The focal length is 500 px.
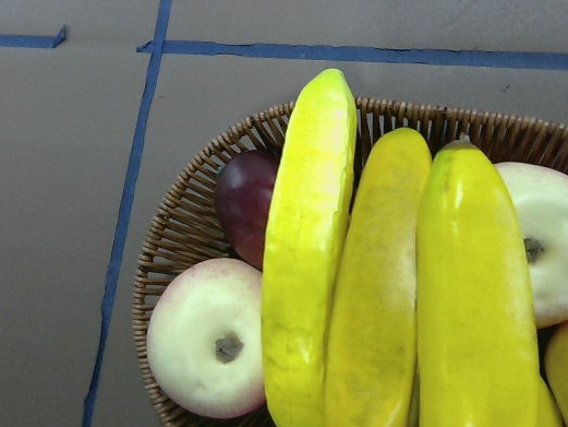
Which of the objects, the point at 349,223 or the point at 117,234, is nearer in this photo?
the point at 349,223

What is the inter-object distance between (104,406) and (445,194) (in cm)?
28.3

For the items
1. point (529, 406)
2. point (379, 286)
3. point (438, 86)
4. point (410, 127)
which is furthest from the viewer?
point (438, 86)

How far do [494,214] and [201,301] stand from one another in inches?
5.64

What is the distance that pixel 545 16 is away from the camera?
292mm

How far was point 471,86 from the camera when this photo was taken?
301 mm

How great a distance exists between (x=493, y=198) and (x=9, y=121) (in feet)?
1.226

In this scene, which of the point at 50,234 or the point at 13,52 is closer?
the point at 50,234

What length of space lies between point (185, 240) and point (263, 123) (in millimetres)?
87

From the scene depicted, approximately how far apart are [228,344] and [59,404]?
190mm

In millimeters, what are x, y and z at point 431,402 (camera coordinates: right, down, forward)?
(53, 69, 184)

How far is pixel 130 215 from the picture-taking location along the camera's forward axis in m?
0.363

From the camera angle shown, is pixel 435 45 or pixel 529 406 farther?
pixel 435 45

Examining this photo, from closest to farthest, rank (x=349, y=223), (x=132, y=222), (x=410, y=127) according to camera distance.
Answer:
(x=349, y=223)
(x=410, y=127)
(x=132, y=222)

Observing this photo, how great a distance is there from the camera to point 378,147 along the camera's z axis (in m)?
0.248

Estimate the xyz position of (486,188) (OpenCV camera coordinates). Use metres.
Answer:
(0.077, -0.010, 0.190)

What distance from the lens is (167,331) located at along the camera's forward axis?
253 millimetres

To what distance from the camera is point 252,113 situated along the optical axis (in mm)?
342

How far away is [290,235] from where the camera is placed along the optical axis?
0.222 meters

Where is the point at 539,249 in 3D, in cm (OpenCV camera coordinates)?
(10.8, 1.5, 21.2)

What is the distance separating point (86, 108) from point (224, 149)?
0.480 ft

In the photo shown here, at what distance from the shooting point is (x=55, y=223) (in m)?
0.382

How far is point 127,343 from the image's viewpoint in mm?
354
